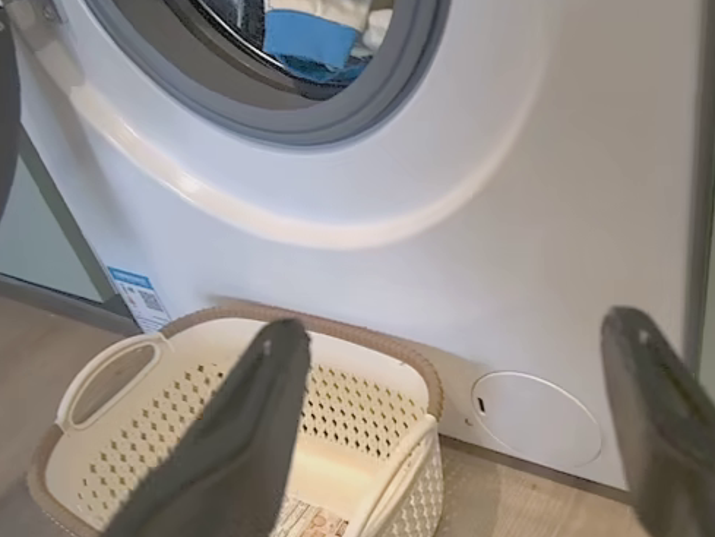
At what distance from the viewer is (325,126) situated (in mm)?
509

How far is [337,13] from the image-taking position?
53.0cm

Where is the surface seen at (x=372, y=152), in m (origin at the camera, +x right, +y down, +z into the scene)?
(0.011, -0.080, 0.501)

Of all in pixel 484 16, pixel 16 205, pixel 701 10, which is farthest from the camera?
pixel 16 205

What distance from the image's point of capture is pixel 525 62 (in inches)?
14.82

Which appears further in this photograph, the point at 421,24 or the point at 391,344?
the point at 391,344

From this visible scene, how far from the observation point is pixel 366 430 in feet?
2.175

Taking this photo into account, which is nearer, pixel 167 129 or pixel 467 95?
pixel 467 95

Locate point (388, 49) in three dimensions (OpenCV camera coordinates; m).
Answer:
(0.019, -0.134, 0.434)

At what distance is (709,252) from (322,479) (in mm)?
430

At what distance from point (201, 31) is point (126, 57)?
6.1 cm

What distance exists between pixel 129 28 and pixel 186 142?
9.8 centimetres

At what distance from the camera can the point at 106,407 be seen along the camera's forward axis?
0.635 meters

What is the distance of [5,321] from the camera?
3.487 ft

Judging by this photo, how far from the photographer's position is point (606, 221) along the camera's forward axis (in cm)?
40.1

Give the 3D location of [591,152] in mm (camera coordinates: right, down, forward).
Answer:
(129, -63, 379)

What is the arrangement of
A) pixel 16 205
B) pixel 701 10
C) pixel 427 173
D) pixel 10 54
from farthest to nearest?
1. pixel 16 205
2. pixel 10 54
3. pixel 427 173
4. pixel 701 10

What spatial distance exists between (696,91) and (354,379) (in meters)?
0.399

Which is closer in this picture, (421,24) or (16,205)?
(421,24)

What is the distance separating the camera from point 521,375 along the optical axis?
53.4 centimetres

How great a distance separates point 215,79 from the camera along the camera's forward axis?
1.852 feet

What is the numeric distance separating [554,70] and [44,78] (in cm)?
45.5
